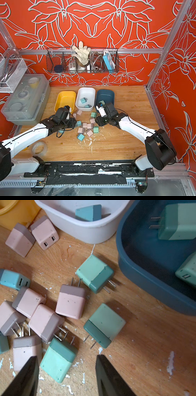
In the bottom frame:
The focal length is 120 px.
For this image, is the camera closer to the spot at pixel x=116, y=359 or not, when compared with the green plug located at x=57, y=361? Nope
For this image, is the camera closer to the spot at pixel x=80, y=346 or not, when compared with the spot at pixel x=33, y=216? Yep
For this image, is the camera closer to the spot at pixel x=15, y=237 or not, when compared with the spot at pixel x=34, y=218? Yep
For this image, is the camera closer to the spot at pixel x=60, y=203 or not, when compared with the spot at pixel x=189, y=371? Nope
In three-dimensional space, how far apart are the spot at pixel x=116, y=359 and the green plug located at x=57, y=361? I'd say 8.8cm.
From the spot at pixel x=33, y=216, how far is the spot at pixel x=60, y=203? My estimate is 6.3cm.
